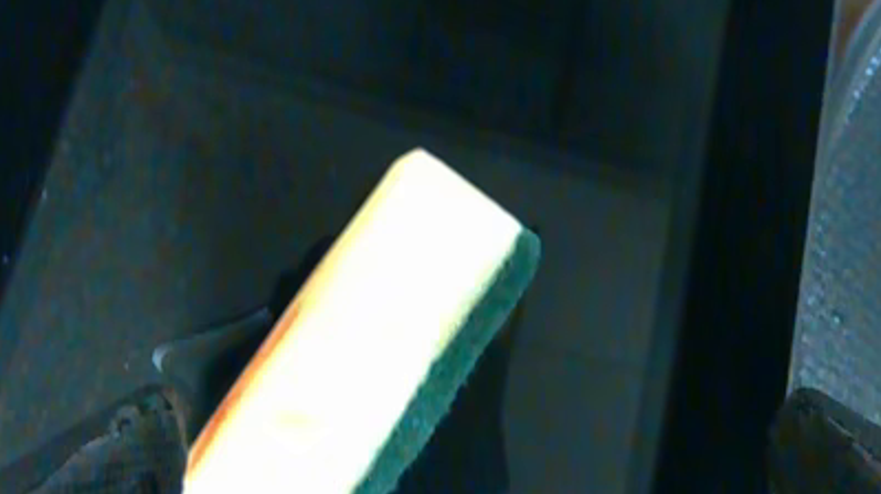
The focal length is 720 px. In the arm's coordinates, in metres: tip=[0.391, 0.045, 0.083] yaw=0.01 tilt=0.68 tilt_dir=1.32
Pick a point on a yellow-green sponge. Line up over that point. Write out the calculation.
Yellow-green sponge: pixel (365, 371)
Where the gripper would land: (431, 394)
Gap right in the picture ~ -0.012 m
Gap up in the picture ~ 0.004 m
Picture right, in the arm's axes = (cos(yaw), sin(yaw)) = (cos(0.01), sin(0.01)) = (1.000, 0.010)
Picture up, in the arm's axes = (-sin(yaw), cos(yaw)) = (-0.010, 1.000)
Move = gap right * picture right + gap up * picture up = -0.012 * (1.000, 0.010) + 0.004 * (-0.010, 1.000) = (-0.012, 0.004) m
New position = tip + move = (0.391, 0.045) + (-0.012, 0.004) = (0.379, 0.049) m
Length of the move = sqrt((-0.012)**2 + 0.004**2) = 0.013 m
Already lined up (within 0.02 m)? 0.013 < 0.02, so yes
